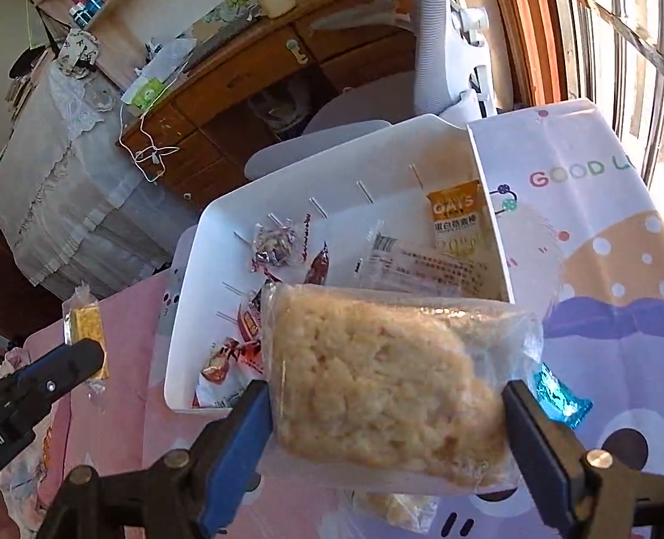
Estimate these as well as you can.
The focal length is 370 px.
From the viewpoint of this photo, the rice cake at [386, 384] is 10 cm away.
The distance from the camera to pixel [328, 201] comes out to 41 cm.
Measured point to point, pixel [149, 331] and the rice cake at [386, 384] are 81 cm apart.
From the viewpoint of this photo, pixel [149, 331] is 77 cm away.
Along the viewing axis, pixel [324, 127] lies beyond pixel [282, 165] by 39 cm.
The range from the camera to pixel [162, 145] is 120 cm.
